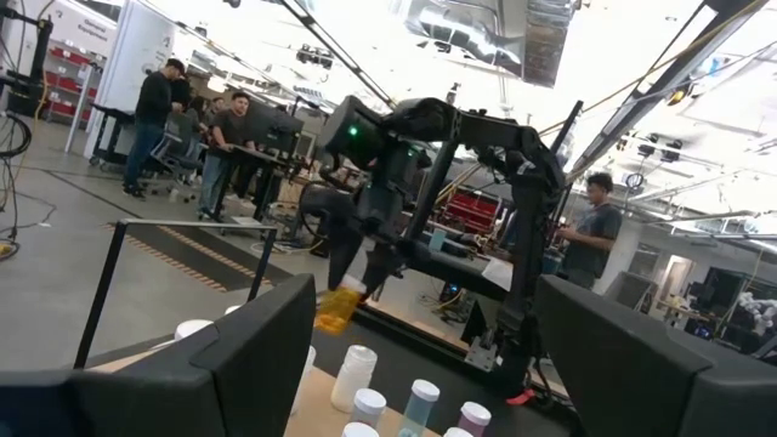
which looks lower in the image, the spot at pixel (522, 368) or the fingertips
the spot at pixel (522, 368)
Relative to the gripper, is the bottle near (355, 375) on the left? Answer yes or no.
yes
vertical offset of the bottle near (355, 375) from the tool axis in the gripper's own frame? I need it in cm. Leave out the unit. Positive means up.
-21.8
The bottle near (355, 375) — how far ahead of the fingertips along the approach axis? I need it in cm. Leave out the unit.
21.4
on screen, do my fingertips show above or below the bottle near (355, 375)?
above
